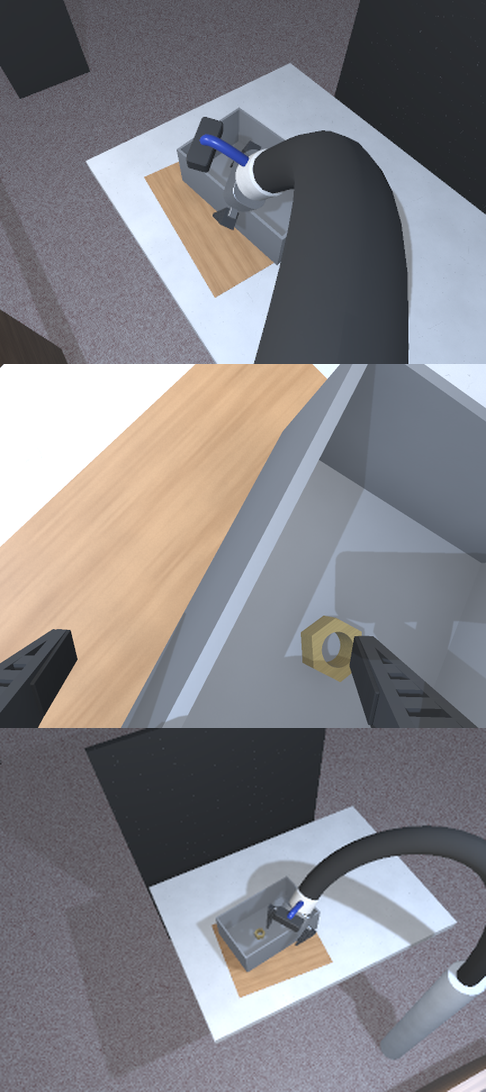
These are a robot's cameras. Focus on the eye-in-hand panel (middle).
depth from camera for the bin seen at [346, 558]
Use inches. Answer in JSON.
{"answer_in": 7.8}
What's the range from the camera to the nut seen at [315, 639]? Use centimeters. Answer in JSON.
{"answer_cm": 17.6}
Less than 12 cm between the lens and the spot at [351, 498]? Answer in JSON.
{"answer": false}
